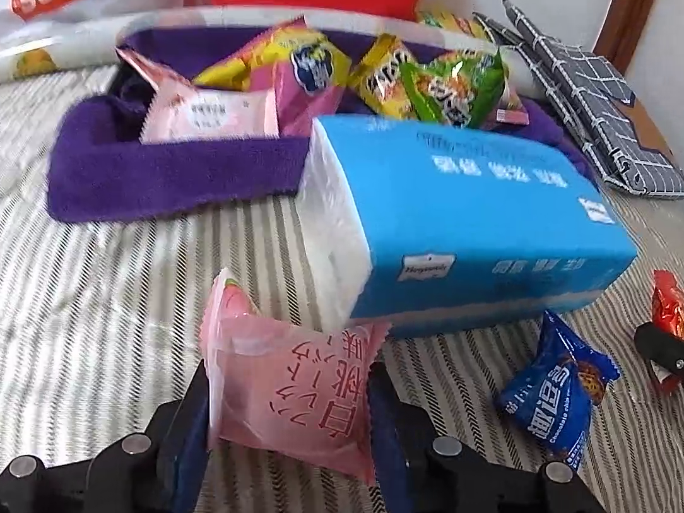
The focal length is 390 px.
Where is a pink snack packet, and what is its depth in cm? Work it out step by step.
Pixel: (285, 385)
Endpoints: (202, 354), (365, 392)
Size in the image = √((365 − 202)² + (392 − 354)²) = 167 px
Real size ≈ 4.5 cm
Distance = focal length × real size ÷ size in the image = 390 × 4.5 ÷ 167 = 10.5 cm
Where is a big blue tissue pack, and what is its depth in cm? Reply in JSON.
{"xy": [433, 229], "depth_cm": 11.7}
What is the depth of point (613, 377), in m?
0.14
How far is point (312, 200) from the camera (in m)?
0.17
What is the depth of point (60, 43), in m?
0.27
